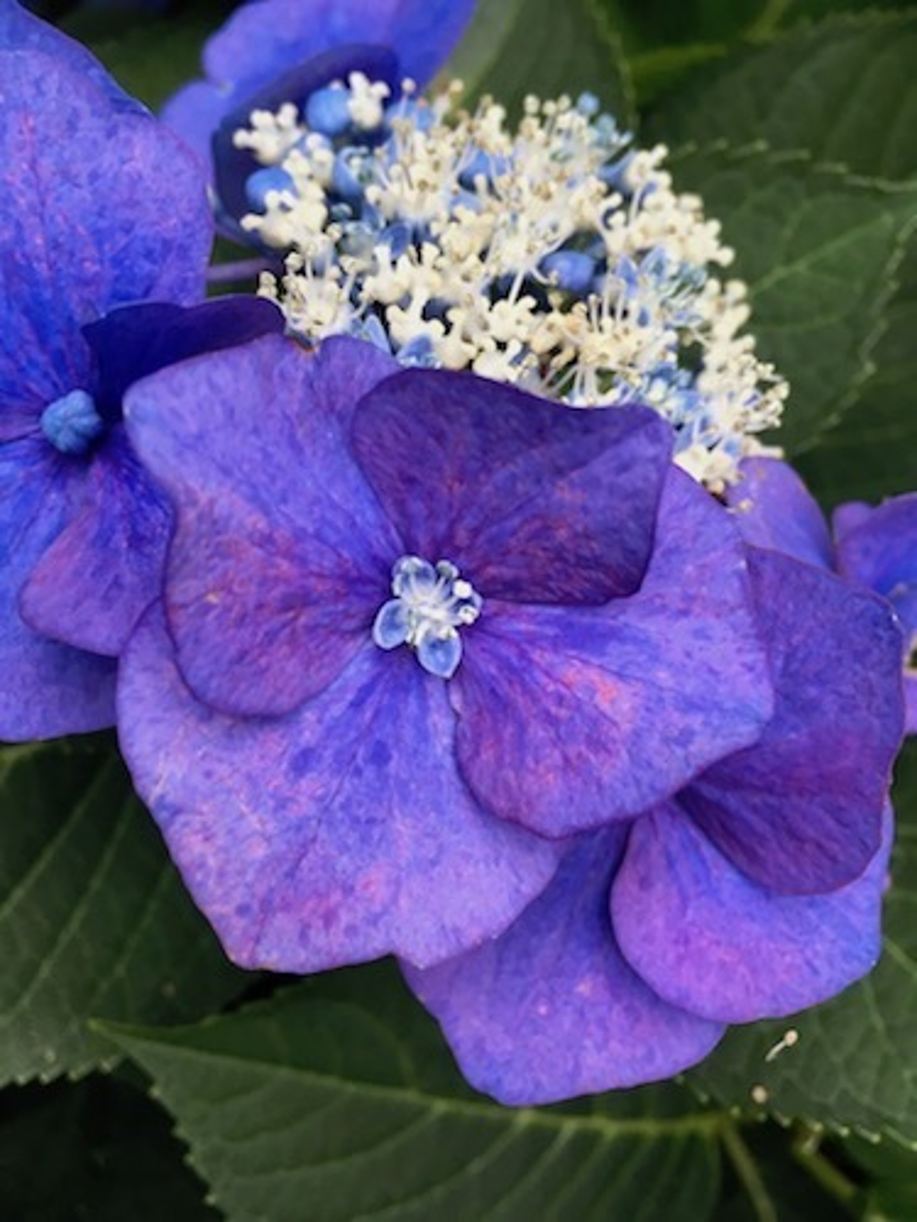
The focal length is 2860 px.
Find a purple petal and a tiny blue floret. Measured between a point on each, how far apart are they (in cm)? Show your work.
Purple petal: pixel (326, 817), depth ≈ 20.0 cm
Tiny blue floret: pixel (426, 612), depth ≈ 20.3 cm
Offset in the image plane ≈ 1.6 cm
Depth offset = 20.3 - 20.0 = 0.3 cm
Straight-line distance = sqrt(offset in the image plane^2 + depth offset^2) = sqrt(1.6^2 + 0.3^2) = 1.6 cm
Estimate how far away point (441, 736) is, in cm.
20.5
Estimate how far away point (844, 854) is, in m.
0.213
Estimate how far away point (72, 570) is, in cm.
20.4
